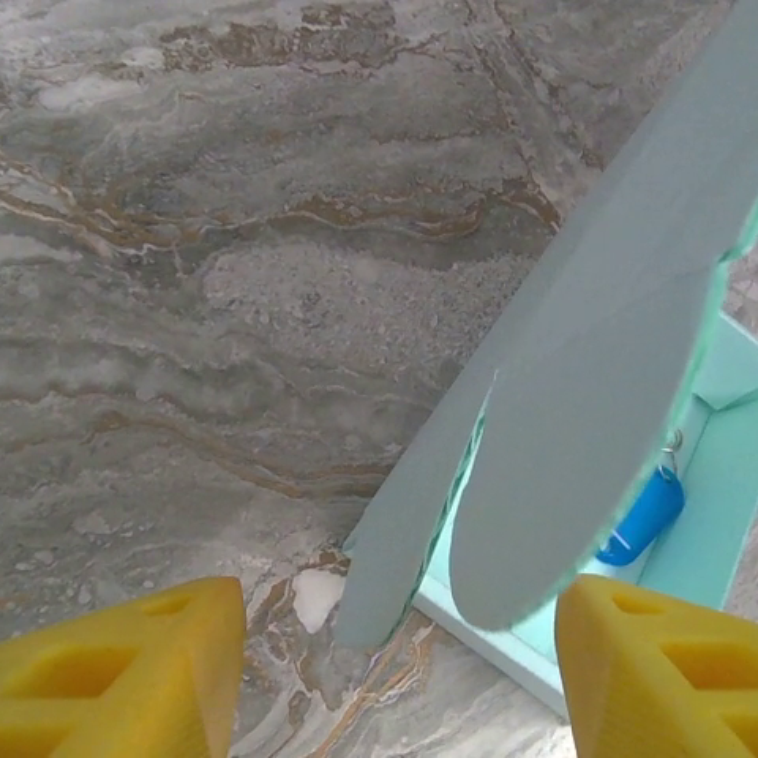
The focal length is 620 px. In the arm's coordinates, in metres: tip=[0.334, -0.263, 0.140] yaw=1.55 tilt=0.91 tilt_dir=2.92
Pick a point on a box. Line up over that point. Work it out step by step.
Box: at (738, 414)
Where the gripper would land: (307, 642)
Gap right in the picture: about 0.171 m
Gap up in the picture: about 0.089 m
Picture right, in the arm's axes = (cos(yaw), sin(yaw)) = (cos(1.55), sin(1.55)) = (0.021, 1.000)
Picture up, in the arm's axes = (-sin(yaw), cos(yaw)) = (-1.000, 0.021)
Move = gap right * picture right + gap up * picture up = 0.171 * (0.021, 1.000) + 0.089 * (-1.000, 0.021) = (-0.085, 0.173) m
Target = tip + move = (0.334, -0.263) + (-0.085, 0.173) = (0.249, -0.090) m
Distance to move = sqrt((-0.085)^2 + 0.173^2) = 0.193 m
Lined up already (within 0.02 m)? 0.193 >= 0.02, so no
